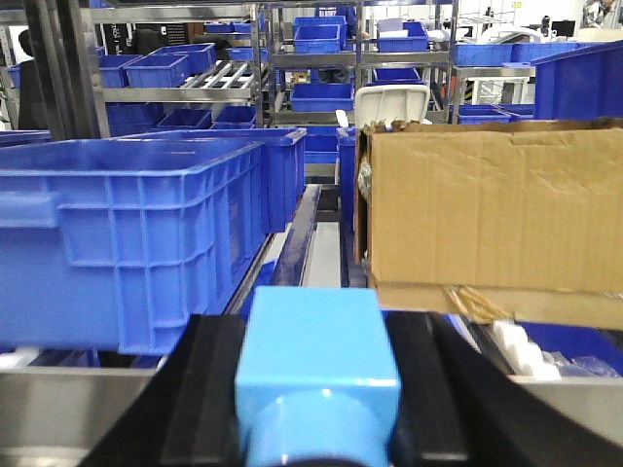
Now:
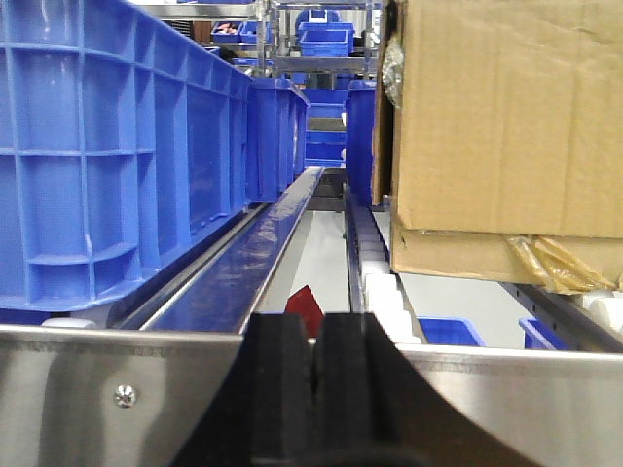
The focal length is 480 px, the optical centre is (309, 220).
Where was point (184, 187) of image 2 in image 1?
[227, 254]
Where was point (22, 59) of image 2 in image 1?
[148, 214]
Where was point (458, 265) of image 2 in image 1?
[411, 303]
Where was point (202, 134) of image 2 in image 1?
[234, 207]
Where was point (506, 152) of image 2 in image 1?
[439, 233]
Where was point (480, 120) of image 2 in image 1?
[421, 212]
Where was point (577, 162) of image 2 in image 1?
[484, 239]
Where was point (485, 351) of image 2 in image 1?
hidden
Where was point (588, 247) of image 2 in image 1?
[494, 291]
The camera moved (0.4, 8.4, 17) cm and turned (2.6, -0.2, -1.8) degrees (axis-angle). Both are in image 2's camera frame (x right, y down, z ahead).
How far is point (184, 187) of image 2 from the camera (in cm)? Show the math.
Match in image 1: (227, 254)
Lens distortion: small
Corrected for the turn = (227, 254) rotated by (-2.6, 0.2, 1.8) degrees = (227, 273)
Shift in y = 273 - 187 = 86 px
Pixels from centre = 273 - 220 = 53 px
Depth = (focal length * move down - pixels from centre * move ahead) / shift = (480 * 8.4 - 53 * 17) / 86 = (4032 - 901) / 86 = 3131 / 86 = 36.4 cm
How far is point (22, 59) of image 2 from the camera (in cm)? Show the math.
Match in image 1: (148, 214)
Lens distortion: small
Corrected for the turn = (148, 214) rotated by (-2.6, 0.2, 1.8) degrees = (150, 231)
Shift in y = 231 - 59 = 172 px
Pixels from centre = 231 - 220 = 11 px
Depth = (focal length * move down - pixels from centre * move ahead) / shift = (480 * 8.4 - 11 * 17) / 172 = (4032 - 187) / 172 = 3845 / 172 = 22.4 cm
